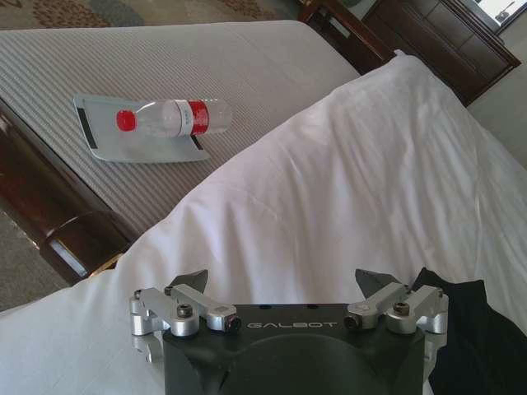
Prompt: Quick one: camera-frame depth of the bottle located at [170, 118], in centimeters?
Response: Its depth is about 54.7 centimeters.

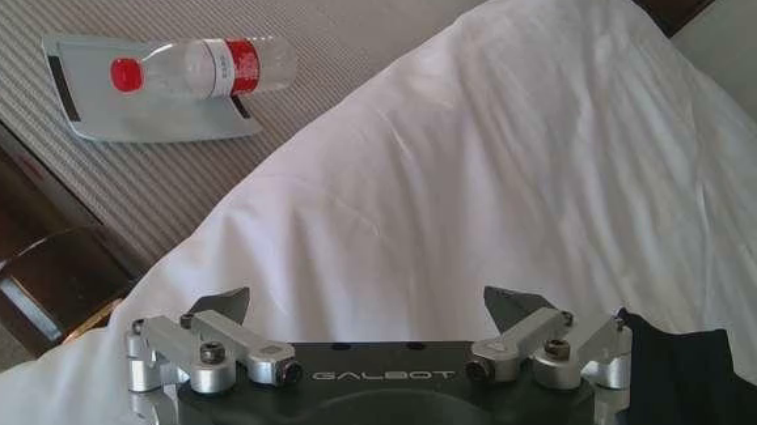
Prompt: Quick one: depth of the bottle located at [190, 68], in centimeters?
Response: Its depth is about 53.6 centimeters.

